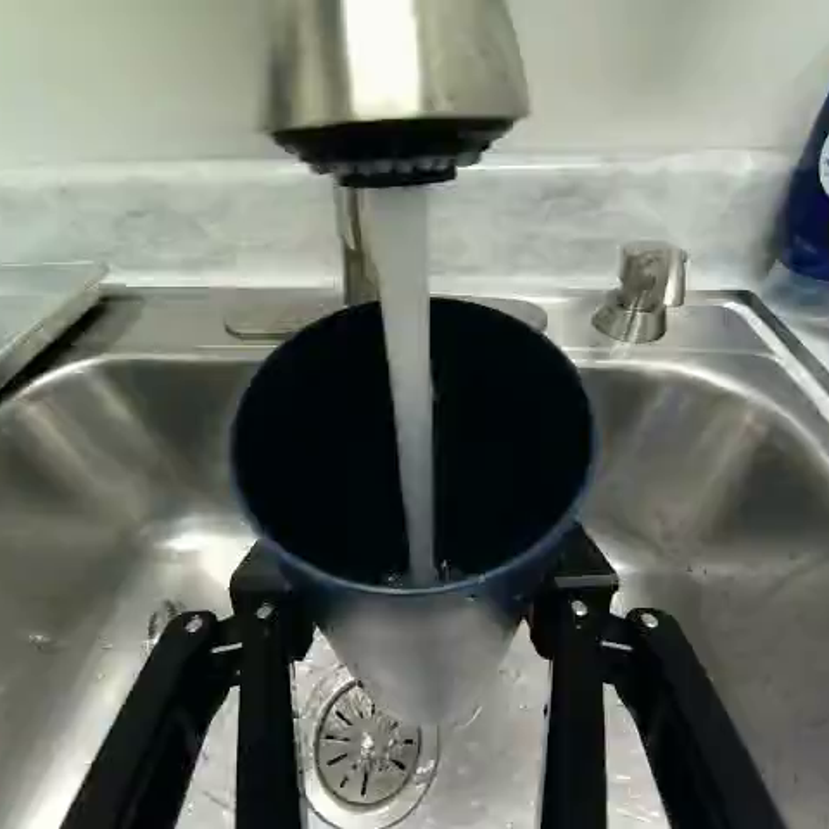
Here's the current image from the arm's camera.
**Question:** Give the pixel coordinates of the dark blue cup.
**Answer:** column 308, row 434

**Question:** Find the depth of the faucet at pixel column 403, row 71. I need it in centimetres. Roughly is fine.
**Answer:** roughly 6 centimeters

**Question:** Please report the distance between the lens and the metal sink at pixel column 42, row 501. I need it in centimetres. Roughly is fine.
**Answer:** roughly 31 centimeters

**Question:** Point to a small metal fixture, then give the depth in centimetres.
**Answer:** column 645, row 294, 29 centimeters

